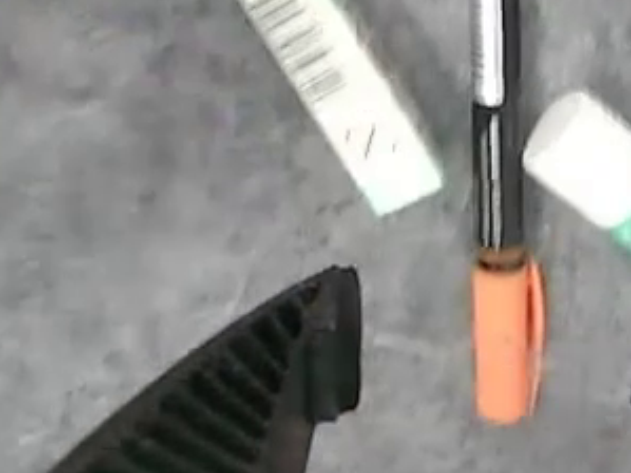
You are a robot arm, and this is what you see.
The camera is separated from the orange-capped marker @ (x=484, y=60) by 8.0 inches.
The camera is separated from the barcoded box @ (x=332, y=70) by 7.7 inches.
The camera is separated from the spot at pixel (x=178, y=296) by 9.4 inches.
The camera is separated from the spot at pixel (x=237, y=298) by 9.3 inches.
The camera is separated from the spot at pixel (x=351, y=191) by 8.8 inches.
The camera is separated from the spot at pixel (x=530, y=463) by 9.8 inches.
